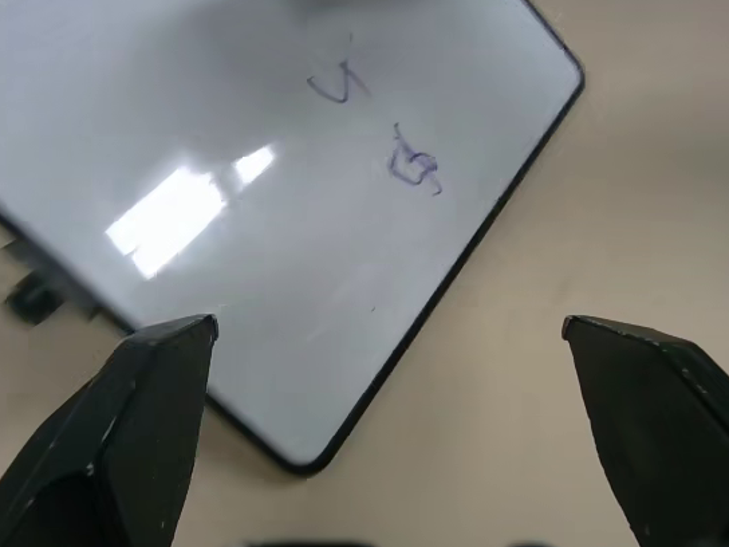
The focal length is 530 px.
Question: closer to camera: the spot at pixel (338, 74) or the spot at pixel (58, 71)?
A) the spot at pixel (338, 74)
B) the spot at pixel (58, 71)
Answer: B)

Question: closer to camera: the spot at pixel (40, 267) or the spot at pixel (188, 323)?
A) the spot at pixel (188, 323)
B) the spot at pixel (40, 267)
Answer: A)

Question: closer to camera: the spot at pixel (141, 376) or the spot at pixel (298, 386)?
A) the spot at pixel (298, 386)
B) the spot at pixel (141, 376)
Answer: B)

